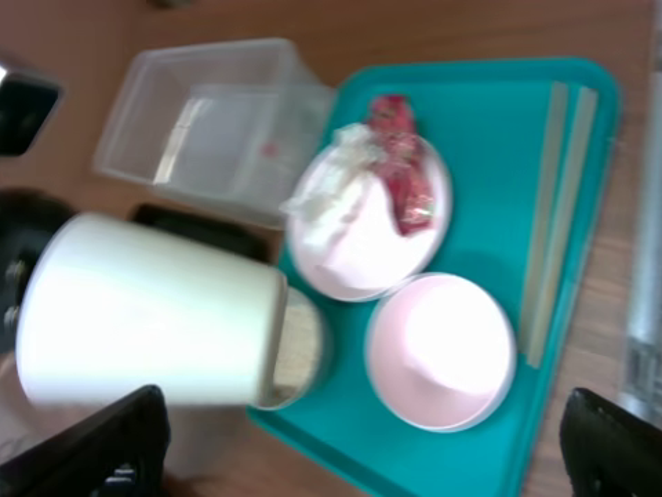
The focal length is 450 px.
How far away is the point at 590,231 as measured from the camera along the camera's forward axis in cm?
34.2

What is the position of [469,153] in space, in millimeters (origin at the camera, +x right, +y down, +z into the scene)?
(135, -92, 425)

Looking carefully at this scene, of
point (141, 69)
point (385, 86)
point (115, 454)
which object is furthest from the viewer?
point (141, 69)

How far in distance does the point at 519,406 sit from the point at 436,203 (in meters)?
0.19

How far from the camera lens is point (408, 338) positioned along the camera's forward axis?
396mm

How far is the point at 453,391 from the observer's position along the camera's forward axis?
36.6cm

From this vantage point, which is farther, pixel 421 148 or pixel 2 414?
pixel 2 414

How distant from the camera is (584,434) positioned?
3.24 inches

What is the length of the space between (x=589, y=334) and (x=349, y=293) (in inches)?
8.51

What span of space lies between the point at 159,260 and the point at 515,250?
0.947 feet

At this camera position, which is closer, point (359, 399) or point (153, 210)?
point (359, 399)

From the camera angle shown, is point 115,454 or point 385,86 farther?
point 385,86

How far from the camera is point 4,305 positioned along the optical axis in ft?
0.67

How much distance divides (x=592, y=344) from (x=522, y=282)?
0.07 m

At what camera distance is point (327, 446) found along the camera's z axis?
17.02 inches

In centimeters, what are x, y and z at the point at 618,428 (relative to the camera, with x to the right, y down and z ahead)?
(4.8, 3.0, 7.1)

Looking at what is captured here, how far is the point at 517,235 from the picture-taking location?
0.38 m

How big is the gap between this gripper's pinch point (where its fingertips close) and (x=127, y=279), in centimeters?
14.0

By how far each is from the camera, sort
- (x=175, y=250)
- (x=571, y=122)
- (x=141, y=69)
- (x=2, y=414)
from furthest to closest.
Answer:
(x=2, y=414), (x=141, y=69), (x=571, y=122), (x=175, y=250)

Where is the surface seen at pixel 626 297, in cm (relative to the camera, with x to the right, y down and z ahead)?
(22.2, 3.7, 31.9)

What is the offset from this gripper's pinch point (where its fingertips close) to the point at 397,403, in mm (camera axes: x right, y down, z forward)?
(48, 91, 265)

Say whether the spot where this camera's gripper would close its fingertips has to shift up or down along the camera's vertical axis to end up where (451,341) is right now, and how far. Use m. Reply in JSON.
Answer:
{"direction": "down", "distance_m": 0.045}

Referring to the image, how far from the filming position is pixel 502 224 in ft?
1.27

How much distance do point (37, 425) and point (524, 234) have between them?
0.73 metres

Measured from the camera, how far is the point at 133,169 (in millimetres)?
688

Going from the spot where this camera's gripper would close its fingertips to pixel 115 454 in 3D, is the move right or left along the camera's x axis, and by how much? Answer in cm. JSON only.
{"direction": "left", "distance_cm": 4.3}

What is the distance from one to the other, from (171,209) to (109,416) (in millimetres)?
646
